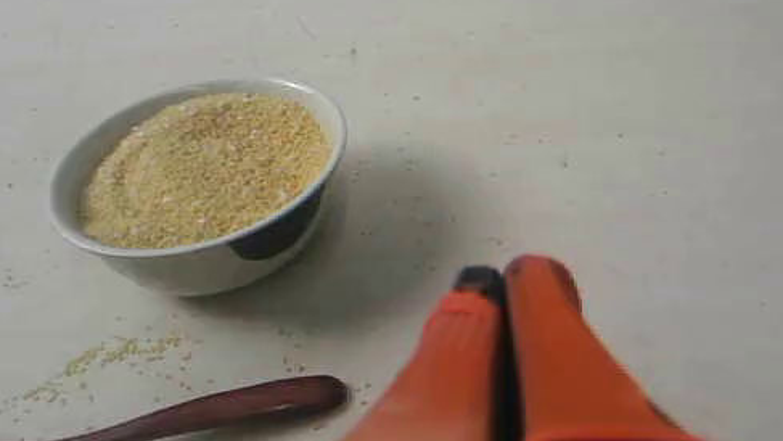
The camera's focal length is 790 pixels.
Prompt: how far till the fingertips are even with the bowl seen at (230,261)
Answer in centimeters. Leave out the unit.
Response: 17.7

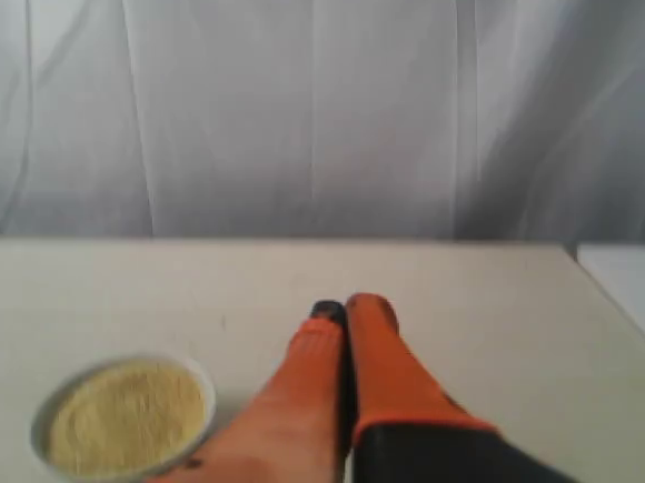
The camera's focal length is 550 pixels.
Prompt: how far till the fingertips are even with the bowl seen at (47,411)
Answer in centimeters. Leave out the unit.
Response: 21.8

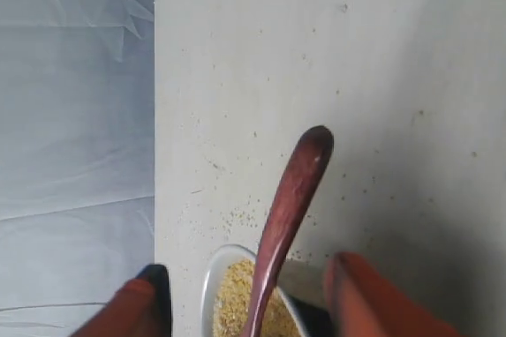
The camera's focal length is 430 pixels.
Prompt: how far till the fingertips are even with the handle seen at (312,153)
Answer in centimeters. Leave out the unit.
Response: 2.7

